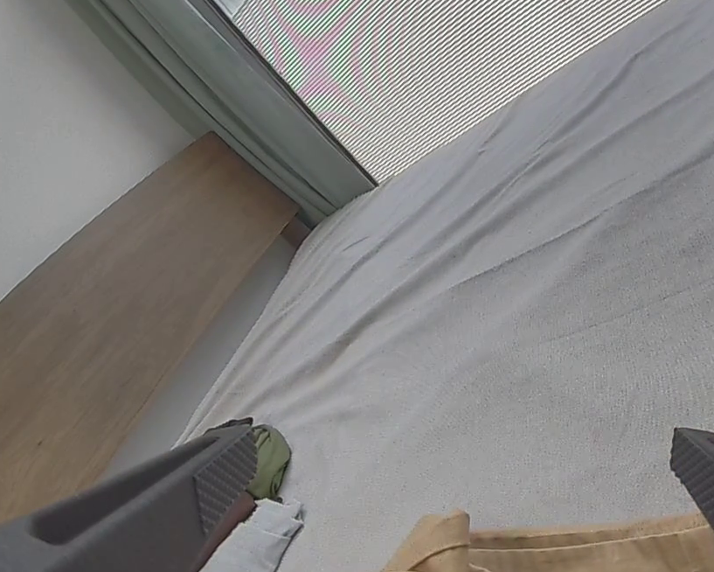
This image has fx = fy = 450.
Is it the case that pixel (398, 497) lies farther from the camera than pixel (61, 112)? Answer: no
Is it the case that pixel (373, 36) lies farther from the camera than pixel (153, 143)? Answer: no
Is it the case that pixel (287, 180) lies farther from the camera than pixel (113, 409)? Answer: yes
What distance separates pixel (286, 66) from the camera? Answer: 131.9cm
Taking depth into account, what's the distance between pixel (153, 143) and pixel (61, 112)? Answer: 29.0cm
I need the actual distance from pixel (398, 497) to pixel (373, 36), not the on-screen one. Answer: 115.9cm
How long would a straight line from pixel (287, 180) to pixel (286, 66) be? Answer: 35.5cm
